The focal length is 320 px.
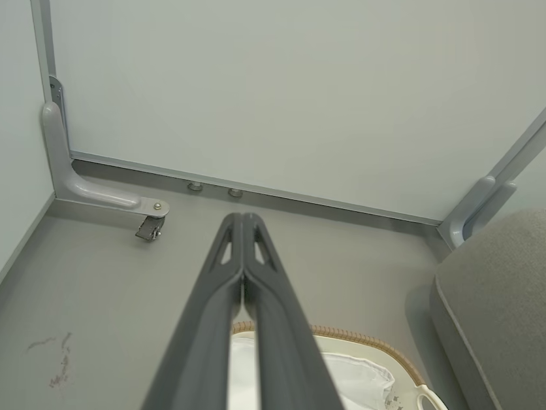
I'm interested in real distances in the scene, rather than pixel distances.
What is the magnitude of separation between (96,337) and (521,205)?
1.033 metres

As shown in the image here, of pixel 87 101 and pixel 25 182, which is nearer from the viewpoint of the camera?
pixel 25 182

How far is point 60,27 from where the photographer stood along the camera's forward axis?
0.478 meters

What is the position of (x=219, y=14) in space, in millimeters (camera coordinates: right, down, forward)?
(-85, -311, 504)

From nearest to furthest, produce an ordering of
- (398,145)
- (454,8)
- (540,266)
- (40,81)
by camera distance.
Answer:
1. (40,81)
2. (540,266)
3. (454,8)
4. (398,145)

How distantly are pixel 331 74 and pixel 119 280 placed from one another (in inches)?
21.41

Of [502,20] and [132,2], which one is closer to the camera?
[132,2]

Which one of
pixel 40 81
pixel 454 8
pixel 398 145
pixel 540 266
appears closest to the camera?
pixel 40 81

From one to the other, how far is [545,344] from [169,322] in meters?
0.541

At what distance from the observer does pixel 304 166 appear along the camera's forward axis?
2.389ft

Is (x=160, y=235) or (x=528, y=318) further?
(x=160, y=235)

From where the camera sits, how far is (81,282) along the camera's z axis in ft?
1.700

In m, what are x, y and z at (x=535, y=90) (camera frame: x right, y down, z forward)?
(0.523, -0.228, 0.670)

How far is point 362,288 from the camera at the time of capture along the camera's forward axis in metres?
0.730

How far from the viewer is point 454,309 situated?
58.6cm

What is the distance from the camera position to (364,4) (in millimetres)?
526

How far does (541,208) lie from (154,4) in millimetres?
705

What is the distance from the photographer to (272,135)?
26.20 inches

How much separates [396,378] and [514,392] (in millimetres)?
169

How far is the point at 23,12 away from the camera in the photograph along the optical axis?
13.52 inches

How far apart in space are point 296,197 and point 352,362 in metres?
0.411

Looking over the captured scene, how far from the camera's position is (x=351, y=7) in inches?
20.72

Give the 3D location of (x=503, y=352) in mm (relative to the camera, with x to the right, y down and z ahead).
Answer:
(337, 217, 489)
